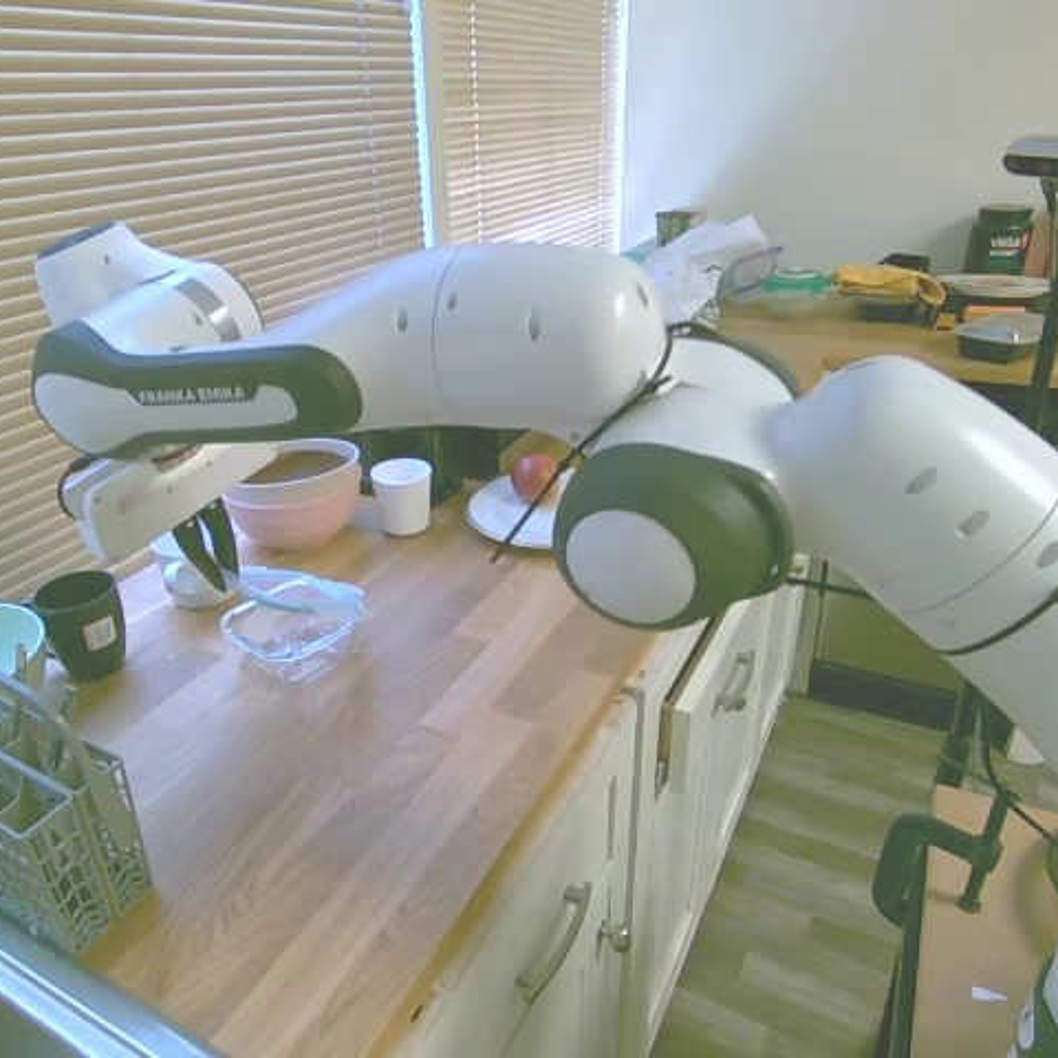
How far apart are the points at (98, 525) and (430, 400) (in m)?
0.362
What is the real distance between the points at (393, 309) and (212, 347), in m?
0.121
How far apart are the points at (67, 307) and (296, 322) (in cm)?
24.4
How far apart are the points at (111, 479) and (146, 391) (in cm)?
20.4
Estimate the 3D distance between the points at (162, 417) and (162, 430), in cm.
1.1
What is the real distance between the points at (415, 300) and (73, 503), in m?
0.386
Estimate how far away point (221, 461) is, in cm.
80.3
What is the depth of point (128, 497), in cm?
74.8
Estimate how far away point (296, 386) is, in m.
0.510
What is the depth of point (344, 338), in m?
0.504
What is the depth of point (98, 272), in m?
0.648
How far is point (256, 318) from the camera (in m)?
0.659
